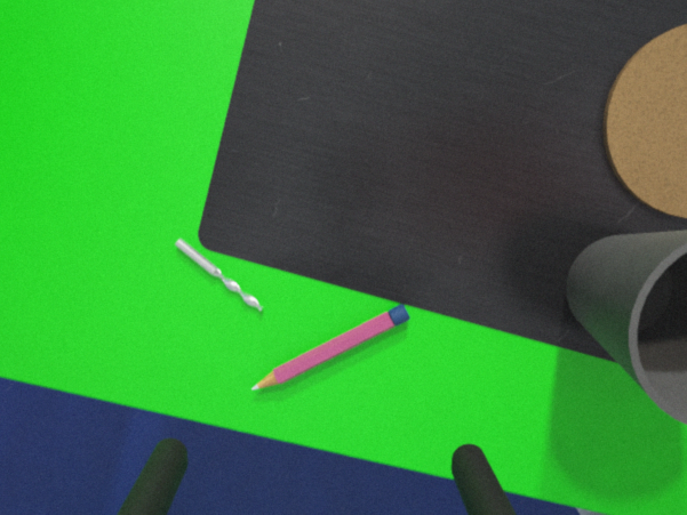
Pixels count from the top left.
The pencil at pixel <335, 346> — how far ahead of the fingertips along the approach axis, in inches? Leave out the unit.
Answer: 4.2
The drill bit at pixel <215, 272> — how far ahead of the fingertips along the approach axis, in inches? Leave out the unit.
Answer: 4.6
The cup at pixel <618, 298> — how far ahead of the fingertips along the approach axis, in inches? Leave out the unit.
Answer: 1.9
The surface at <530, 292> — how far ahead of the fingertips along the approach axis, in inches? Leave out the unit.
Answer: 4.5
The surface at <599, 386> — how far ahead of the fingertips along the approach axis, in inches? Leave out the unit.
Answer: 4.4
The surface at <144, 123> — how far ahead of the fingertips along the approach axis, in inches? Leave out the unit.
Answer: 5.0
